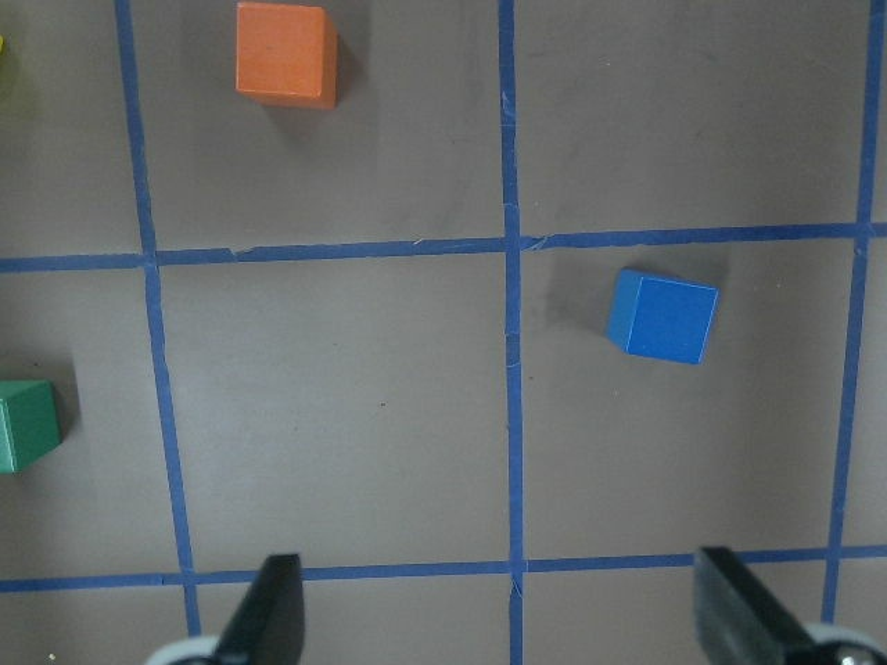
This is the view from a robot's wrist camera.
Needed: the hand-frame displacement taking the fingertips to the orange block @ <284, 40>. 10.5 cm to the left, 20.5 cm up and 22.4 cm forward
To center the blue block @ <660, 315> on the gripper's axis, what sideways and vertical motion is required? 11.8 cm to the right and 4.7 cm up
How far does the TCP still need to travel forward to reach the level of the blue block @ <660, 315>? approx. 23.8 cm
